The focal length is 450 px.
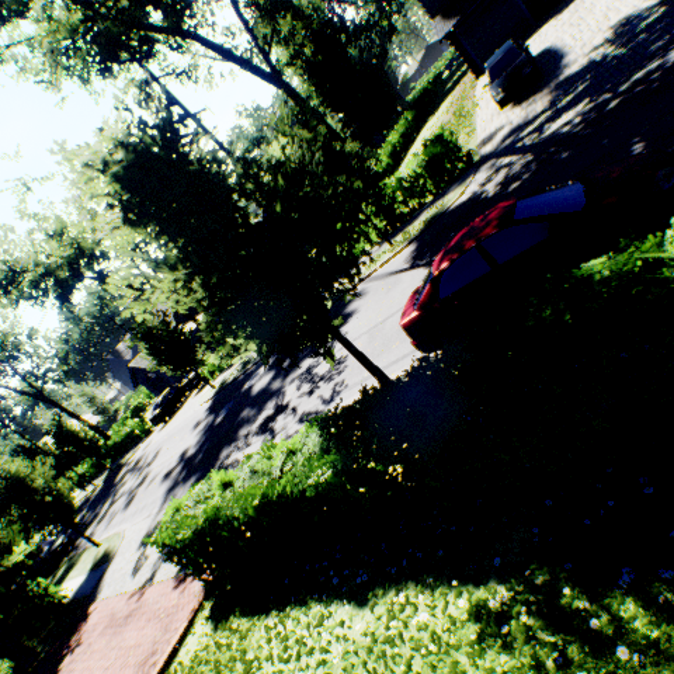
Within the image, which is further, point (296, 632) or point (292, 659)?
point (296, 632)

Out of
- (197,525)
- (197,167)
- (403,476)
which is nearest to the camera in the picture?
(403,476)

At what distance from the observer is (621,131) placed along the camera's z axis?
35.0 ft

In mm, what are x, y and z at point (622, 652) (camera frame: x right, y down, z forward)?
(2085, 2314, 3227)

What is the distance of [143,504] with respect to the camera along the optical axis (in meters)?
20.1

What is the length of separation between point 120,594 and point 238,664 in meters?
9.55

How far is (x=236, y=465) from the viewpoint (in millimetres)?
14113

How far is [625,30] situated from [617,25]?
3.42 feet

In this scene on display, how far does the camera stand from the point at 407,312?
29.1 ft

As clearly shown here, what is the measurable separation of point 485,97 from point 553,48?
3.97 m

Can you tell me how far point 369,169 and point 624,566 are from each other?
16.6 m

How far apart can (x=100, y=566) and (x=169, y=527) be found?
11880 millimetres

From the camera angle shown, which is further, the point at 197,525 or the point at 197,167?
the point at 197,525

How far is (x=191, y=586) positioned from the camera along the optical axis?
33.6ft

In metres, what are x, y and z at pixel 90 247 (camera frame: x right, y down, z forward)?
(-13.22, -4.70, 23.97)

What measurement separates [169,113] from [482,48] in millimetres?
28630

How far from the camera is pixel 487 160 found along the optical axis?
57.6 ft

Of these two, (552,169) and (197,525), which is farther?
(552,169)

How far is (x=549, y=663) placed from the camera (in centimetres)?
358

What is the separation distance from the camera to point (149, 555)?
1413 cm

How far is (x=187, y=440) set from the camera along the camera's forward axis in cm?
2326

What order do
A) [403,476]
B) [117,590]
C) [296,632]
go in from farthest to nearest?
[117,590] → [296,632] → [403,476]

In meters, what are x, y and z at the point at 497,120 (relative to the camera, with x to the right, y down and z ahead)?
(6.98, -9.40, 20.29)
